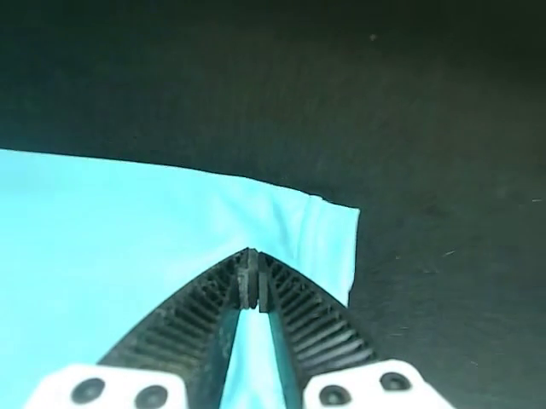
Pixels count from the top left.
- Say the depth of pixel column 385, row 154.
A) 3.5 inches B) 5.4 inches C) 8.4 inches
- C
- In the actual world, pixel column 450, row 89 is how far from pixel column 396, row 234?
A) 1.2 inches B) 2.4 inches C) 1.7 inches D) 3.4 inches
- D
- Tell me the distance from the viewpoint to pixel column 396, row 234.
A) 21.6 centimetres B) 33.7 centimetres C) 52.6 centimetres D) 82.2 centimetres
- A
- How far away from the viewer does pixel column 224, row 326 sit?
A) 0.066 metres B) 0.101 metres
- B
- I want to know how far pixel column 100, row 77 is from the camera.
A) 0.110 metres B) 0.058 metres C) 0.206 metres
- C
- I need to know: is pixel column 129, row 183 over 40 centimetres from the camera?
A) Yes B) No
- B
